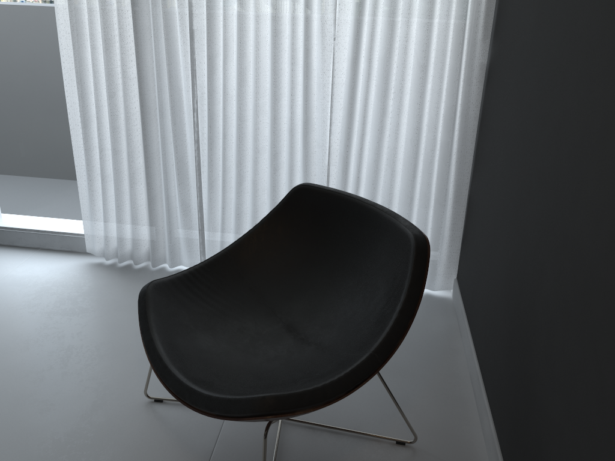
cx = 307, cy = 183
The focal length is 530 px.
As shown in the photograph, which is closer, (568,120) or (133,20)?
(568,120)

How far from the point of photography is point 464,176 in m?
2.32

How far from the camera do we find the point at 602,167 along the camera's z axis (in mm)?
1028

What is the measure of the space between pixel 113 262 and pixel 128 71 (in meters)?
1.00

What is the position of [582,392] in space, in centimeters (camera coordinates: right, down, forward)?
(54, 41, 104)

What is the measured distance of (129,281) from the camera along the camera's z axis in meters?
2.55

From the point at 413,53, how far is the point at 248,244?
1.04m

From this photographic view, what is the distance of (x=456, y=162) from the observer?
232cm

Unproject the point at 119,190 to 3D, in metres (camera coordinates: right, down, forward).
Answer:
(-0.90, 0.04, 2.55)

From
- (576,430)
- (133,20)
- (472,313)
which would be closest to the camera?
(576,430)

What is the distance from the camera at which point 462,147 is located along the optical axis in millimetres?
2282

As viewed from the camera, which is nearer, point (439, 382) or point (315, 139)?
point (439, 382)

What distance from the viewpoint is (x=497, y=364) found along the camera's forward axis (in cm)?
167

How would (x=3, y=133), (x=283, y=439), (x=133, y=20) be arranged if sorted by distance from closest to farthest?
1. (x=283, y=439)
2. (x=133, y=20)
3. (x=3, y=133)

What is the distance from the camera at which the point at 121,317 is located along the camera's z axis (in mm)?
2283

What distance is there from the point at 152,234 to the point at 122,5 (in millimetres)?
1062

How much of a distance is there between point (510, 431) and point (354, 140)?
1.29 meters

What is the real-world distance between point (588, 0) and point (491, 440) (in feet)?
4.21

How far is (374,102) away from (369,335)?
3.63ft

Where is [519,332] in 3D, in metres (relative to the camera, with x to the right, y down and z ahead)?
(0.59, 0.42, 1.47)

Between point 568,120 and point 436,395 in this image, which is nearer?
point 568,120

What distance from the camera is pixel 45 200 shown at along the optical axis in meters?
2.79

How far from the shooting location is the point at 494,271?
1796 mm
